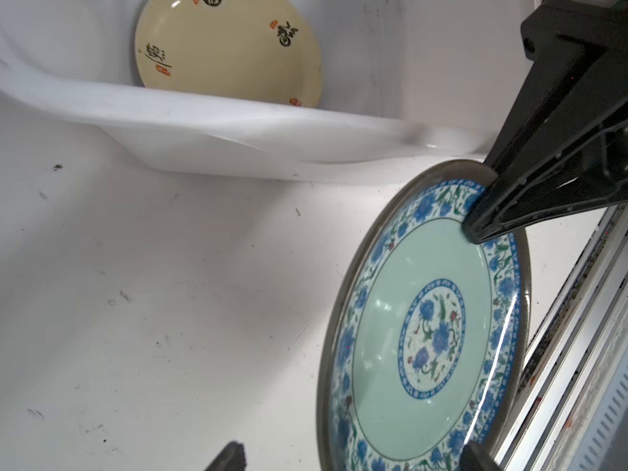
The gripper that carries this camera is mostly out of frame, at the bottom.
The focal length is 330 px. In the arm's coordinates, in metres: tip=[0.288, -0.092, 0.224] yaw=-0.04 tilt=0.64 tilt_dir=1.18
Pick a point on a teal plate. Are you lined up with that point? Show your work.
Teal plate: pixel (419, 374)
Spot straight below the gripper: (336, 440)
Gap right in the image ≈ 0.048 m
Gap up in the image ≈ 0.013 m
Image right, in the arm's axes = (cos(yaw), sin(yaw)) = (cos(-0.04), sin(-0.04)) = (0.999, -0.040)
Image up, in the arm's axes = (-sin(yaw), cos(yaw)) = (0.040, 0.999)
Move = gap right × image right + gap up × image up = 0.048 × (0.999, -0.040) + 0.013 × (0.040, 0.999) = (0.048, 0.011) m
Goal = tip + move = (0.288, -0.092) + (0.048, 0.011) = (0.336, -0.081) m
Distance to move = √(0.048² + 0.011²) = 0.049 m
Lined up (within 0.02 m)? 0.049 ≥ 0.02, so no
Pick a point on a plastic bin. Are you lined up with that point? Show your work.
Plastic bin: pixel (397, 125)
Spot straight below the gripper: (336, 440)
Gap right in the image ≈ 0.046 m
Gap up in the image ≈ 0.138 m
Image right, in the arm's axes = (cos(yaw), sin(yaw)) = (cos(-0.04), sin(-0.04)) = (0.999, -0.040)
Image up, in the arm's axes = (-sin(yaw), cos(yaw)) = (0.040, 0.999)
Move = gap right × image right + gap up × image up = 0.046 × (0.999, -0.040) + 0.138 × (0.040, 0.999) = (0.051, 0.136) m
Goal = tip + move = (0.288, -0.092) + (0.051, 0.136) = (0.339, 0.044) m
Distance to move = √(0.051² + 0.136²) = 0.145 m
Lined up (within 0.02 m)? 0.145 ≥ 0.02, so no
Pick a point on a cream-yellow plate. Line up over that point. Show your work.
Cream-yellow plate: pixel (220, 41)
Spot straight below the gripper: (336, 440)
Gap right in the image ≈ -0.069 m
Gap up in the image ≈ 0.266 m
Image right, in the arm's axes = (cos(yaw), sin(yaw)) = (cos(-0.04), sin(-0.04)) = (0.999, -0.040)
Image up, in the arm's axes = (-sin(yaw), cos(yaw)) = (0.040, 0.999)
Move = gap right × image right + gap up × image up = -0.069 × (0.999, -0.040) + 0.266 × (0.040, 0.999) = (-0.058, 0.268) m
Goal = tip + move = (0.288, -0.092) + (-0.058, 0.268) = (0.230, 0.176) m
Distance to move = √((-0.058)² + 0.268²) = 0.274 m
Lined up to begin with (within 0.02 m)? 0.274 ≥ 0.02, so no
